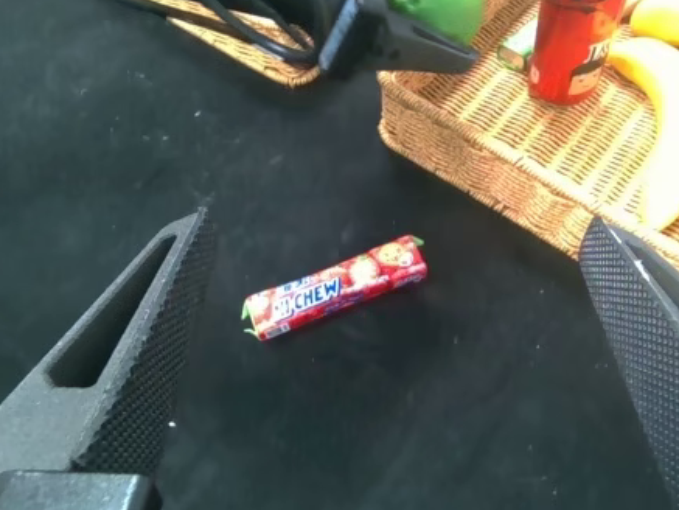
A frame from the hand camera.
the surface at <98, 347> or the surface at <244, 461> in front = surface at <98, 347>
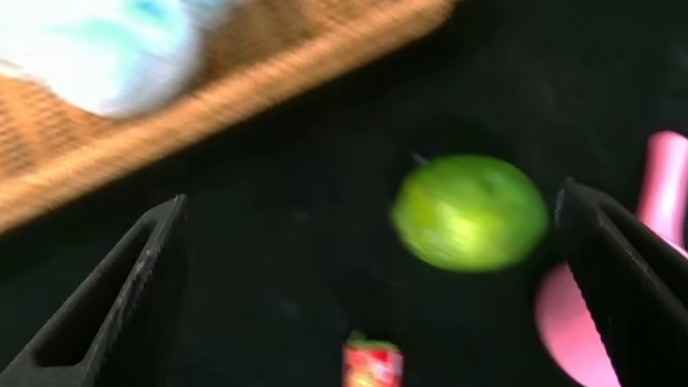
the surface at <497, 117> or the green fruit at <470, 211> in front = green fruit at <470, 211>
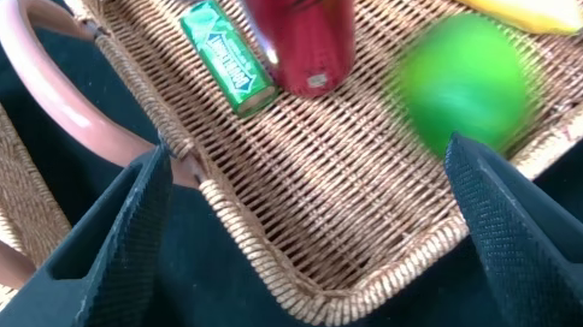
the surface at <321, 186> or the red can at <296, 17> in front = red can at <296, 17>
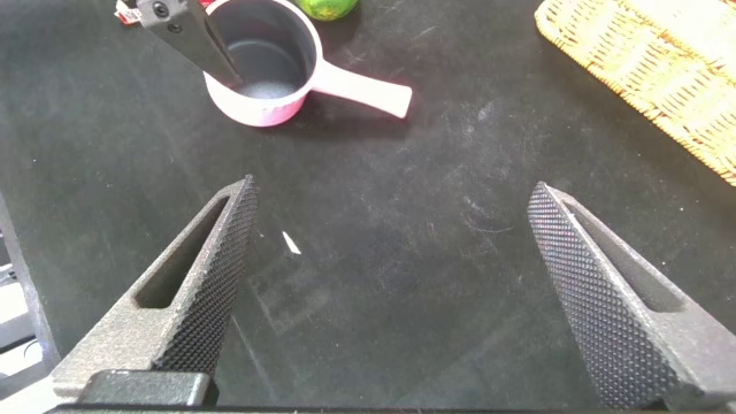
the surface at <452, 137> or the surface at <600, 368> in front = surface at <600, 368>
